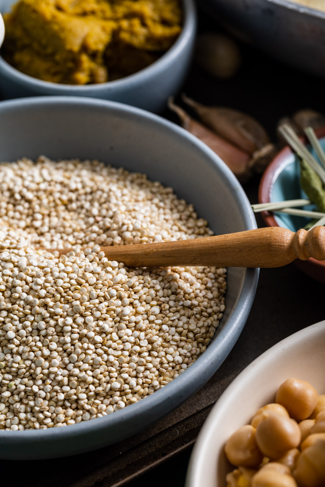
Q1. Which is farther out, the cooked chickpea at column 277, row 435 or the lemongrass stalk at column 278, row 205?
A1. It's the lemongrass stalk.

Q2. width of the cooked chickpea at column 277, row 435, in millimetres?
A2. Looks like 11 millimetres.

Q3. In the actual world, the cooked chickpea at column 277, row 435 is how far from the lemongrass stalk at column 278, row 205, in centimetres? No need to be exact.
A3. Somewhere around 7 centimetres.

